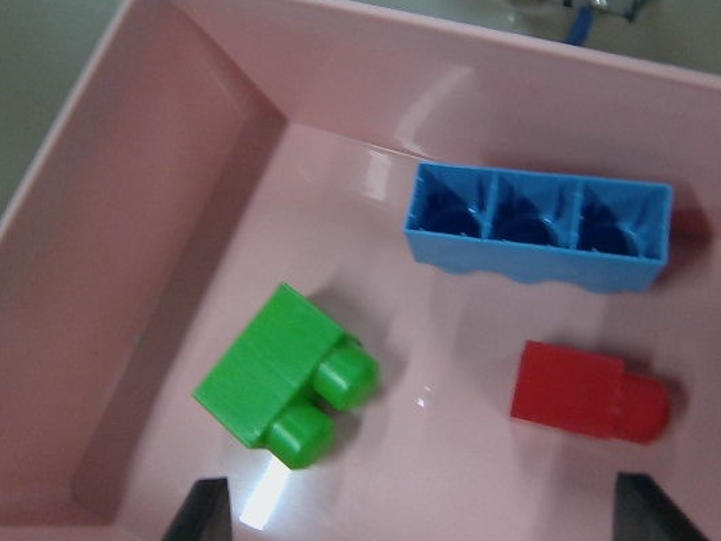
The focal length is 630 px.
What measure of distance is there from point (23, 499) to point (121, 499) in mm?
42

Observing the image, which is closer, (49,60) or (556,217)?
(556,217)

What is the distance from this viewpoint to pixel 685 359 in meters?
0.26

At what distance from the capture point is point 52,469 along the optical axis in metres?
0.30

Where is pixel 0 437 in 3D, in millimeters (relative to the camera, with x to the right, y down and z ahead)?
(-149, 69, 264)

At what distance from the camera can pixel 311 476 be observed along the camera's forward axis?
28.6 cm

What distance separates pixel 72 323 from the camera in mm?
281

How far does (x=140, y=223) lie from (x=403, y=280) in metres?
0.13

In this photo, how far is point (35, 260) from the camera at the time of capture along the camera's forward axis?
254 millimetres

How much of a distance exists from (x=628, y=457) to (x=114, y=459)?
23.6 centimetres

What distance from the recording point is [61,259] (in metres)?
0.27

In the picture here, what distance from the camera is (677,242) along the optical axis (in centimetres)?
27.5

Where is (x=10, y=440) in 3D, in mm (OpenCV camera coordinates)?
(-148, 72, 268)

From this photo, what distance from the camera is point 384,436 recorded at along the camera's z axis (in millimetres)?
283

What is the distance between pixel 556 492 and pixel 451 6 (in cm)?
25.0

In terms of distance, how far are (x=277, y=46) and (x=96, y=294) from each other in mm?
138

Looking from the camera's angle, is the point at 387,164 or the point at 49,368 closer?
the point at 49,368

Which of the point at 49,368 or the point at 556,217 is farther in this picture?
the point at 49,368

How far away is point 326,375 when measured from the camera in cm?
26.4

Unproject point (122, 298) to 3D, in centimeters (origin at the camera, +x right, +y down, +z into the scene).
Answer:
(-11.4, 1.3, 30.5)

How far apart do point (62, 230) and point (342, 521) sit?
172 millimetres

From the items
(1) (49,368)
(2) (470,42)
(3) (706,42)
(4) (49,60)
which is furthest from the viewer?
(4) (49,60)

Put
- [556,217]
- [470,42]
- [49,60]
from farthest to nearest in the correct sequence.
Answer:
[49,60], [556,217], [470,42]
